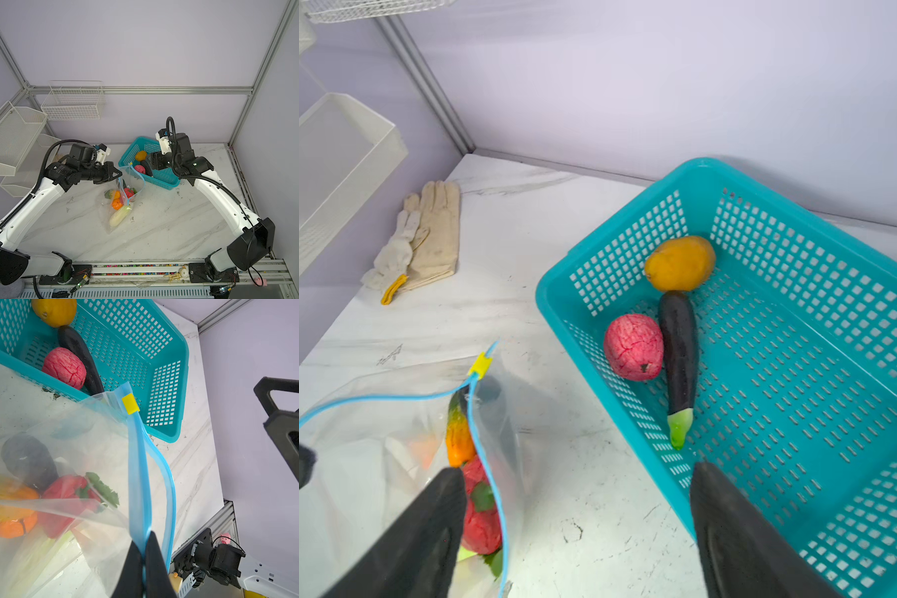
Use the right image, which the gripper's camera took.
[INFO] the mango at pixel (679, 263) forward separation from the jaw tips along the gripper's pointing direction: 30.0cm
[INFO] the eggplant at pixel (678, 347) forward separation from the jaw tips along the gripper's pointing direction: 23.9cm
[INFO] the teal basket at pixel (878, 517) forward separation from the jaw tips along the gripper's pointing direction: 8.7cm
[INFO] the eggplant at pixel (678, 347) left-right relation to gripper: Right
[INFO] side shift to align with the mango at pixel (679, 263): 12.8cm right
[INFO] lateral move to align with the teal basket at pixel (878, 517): 22.8cm right
